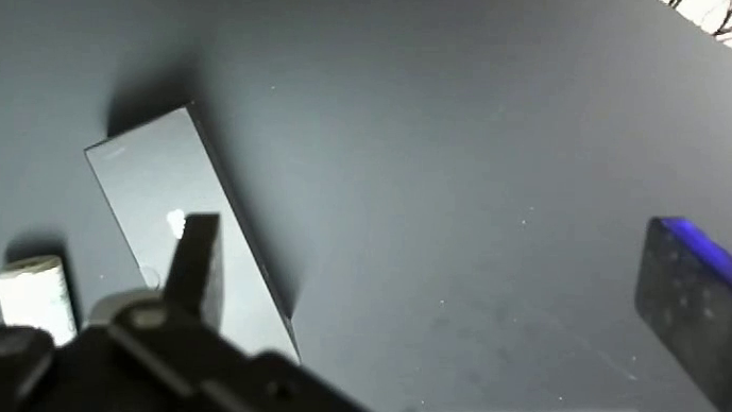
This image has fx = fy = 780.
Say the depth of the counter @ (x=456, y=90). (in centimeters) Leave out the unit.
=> 64.5
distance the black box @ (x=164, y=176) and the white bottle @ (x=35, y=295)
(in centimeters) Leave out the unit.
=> 14.9
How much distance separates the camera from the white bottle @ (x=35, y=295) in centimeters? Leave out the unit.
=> 56.7
